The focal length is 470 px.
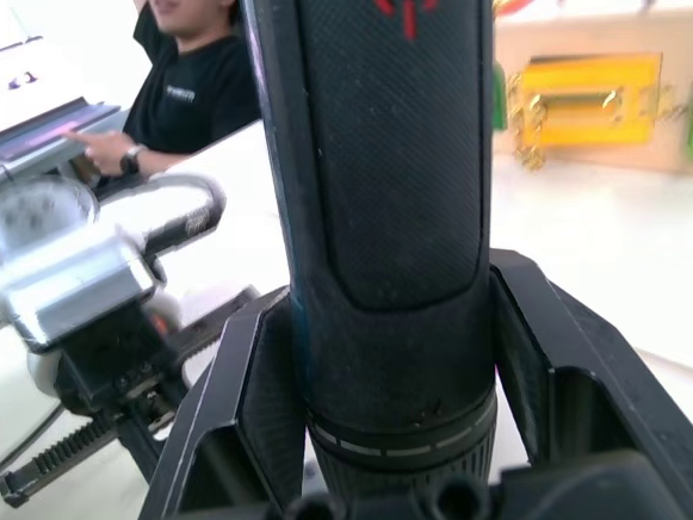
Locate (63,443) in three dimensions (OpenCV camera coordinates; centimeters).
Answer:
(-10.9, 7.1, 18.1)

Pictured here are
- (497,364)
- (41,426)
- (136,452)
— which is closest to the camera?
(497,364)

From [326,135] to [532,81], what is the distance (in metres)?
0.39

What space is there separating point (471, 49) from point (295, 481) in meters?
0.07

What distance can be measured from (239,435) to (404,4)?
58 mm

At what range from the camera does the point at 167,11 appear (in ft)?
3.02

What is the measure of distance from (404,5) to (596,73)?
0.37m

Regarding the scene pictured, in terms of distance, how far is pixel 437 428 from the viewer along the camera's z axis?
0.255 ft

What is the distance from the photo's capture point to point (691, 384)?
8.87 inches

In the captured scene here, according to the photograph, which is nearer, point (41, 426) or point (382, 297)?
point (382, 297)

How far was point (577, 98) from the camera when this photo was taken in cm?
37.0

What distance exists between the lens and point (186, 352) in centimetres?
18.0

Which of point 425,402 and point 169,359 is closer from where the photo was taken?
point 425,402

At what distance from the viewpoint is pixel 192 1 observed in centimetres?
90.5

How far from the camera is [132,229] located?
179 mm

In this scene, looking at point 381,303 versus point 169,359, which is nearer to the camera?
point 381,303

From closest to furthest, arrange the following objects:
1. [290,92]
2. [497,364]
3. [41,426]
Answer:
[290,92], [497,364], [41,426]

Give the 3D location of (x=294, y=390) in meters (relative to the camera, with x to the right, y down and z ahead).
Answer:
(-0.009, 0.023, 0.083)

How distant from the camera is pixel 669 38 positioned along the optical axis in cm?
31.8

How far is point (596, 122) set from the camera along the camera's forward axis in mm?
370

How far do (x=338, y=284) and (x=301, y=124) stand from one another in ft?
0.07

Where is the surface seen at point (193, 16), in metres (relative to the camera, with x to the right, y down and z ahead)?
(-0.304, -0.486, 0.920)

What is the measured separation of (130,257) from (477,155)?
0.13 m
